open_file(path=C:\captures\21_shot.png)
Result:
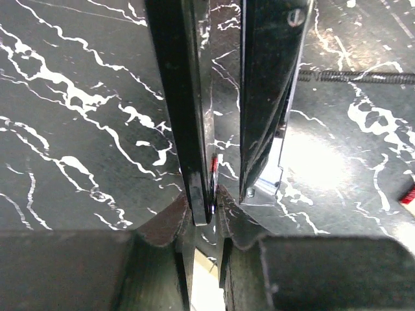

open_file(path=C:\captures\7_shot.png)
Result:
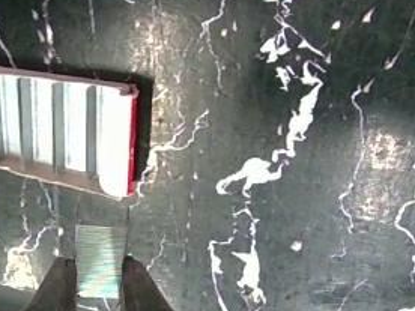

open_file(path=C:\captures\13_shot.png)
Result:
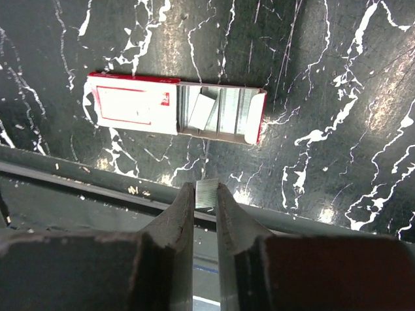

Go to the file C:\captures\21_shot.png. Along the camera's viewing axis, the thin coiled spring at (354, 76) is 8.4in out.
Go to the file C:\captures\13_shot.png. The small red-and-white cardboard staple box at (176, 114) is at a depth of 7.3in.
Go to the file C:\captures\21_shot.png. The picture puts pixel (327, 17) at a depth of 8.2in.
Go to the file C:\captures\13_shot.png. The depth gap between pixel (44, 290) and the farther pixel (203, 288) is 10.8in.
